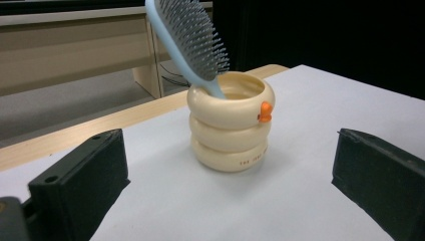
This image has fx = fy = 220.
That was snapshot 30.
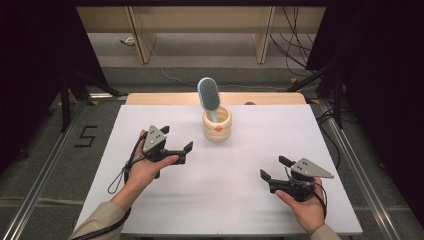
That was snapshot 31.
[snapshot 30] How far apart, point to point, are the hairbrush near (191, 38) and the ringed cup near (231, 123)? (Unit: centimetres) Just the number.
9.5
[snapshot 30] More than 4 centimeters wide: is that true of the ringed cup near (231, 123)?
yes
